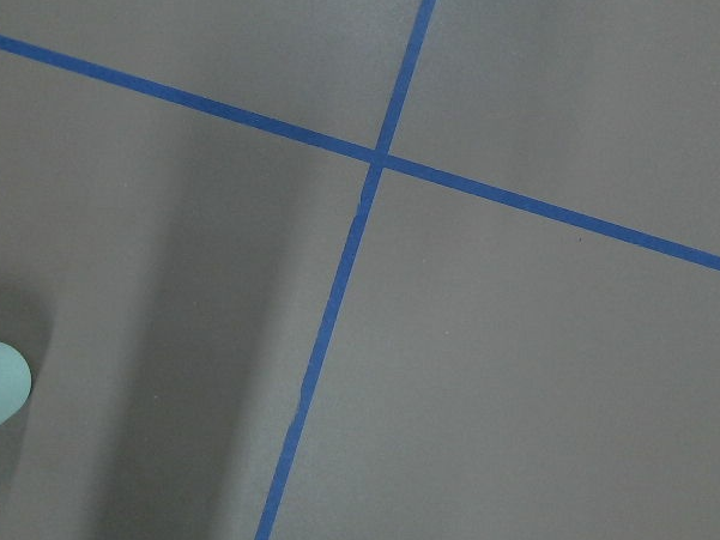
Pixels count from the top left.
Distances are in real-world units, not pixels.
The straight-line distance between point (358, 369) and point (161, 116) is 23.4 cm.
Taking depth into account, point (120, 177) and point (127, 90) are 6.4 cm apart.
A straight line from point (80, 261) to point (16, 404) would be 10.6 cm long.
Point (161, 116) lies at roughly 40.1 cm from the camera.
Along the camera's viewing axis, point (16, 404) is 38.4 cm out.
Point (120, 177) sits 40.1 cm from the camera.
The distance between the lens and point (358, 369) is 41.0 cm.
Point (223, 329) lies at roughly 40.6 cm from the camera.
